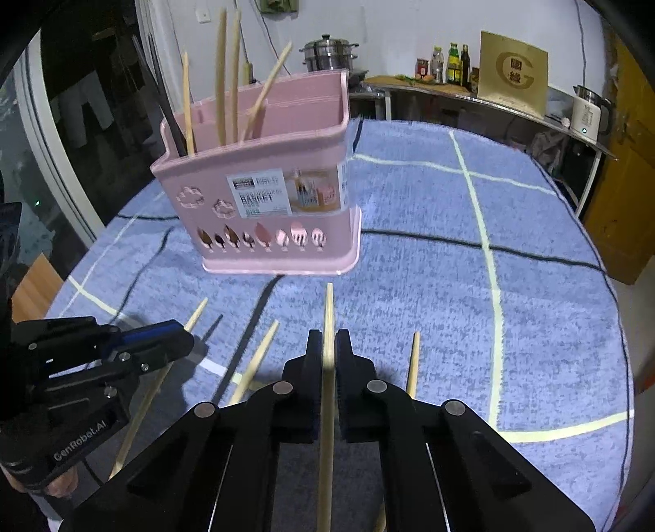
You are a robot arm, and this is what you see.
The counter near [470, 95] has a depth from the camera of 68 cm.
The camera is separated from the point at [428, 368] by 13 cm.
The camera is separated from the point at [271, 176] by 14 cm.
